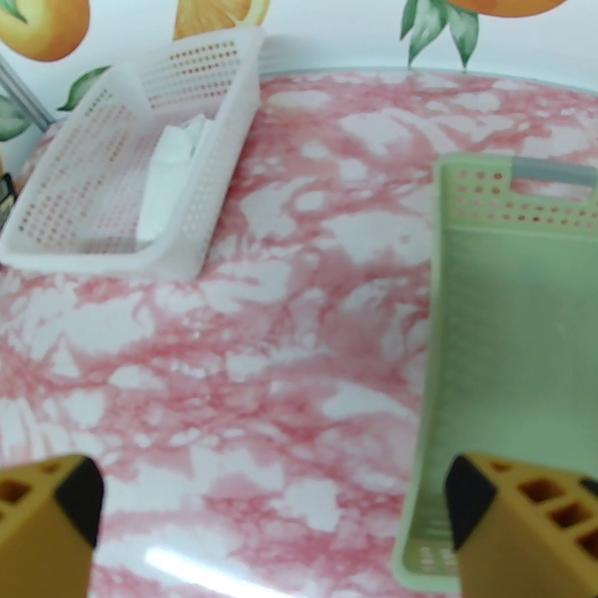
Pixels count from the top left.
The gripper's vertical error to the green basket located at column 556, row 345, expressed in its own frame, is 7.2 centimeters down.
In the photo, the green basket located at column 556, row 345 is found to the right of the gripper.
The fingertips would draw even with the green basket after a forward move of 15.0 centimeters.
